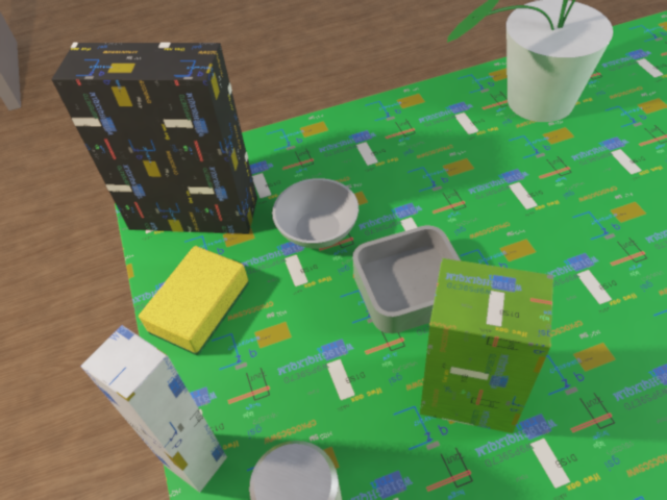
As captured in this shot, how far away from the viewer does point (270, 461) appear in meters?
0.463

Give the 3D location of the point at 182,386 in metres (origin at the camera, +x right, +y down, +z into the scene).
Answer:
(-0.115, 0.104, 0.464)

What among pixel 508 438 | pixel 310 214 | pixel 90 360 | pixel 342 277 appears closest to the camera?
pixel 90 360

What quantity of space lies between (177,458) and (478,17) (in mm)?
567

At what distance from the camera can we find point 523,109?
851 millimetres

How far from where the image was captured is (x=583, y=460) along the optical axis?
0.567 meters

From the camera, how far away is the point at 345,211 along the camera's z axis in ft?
2.485

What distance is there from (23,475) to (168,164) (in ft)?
3.748

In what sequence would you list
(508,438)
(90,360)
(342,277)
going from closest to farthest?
(90,360) → (508,438) → (342,277)

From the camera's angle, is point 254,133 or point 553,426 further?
point 254,133

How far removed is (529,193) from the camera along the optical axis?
775 millimetres

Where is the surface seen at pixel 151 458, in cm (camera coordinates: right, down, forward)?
(-43.4, 49.8, 145.5)

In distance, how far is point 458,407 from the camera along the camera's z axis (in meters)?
0.572

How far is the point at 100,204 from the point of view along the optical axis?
1987 millimetres

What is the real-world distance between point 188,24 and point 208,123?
2.216 metres

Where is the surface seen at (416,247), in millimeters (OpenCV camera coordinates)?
(99, -3, 727)

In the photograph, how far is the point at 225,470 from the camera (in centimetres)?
58.4

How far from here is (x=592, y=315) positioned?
0.661 meters

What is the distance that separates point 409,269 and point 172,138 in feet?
0.989

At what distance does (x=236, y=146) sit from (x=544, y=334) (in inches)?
15.67

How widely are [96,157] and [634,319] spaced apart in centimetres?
61.4

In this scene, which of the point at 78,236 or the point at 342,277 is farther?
the point at 78,236
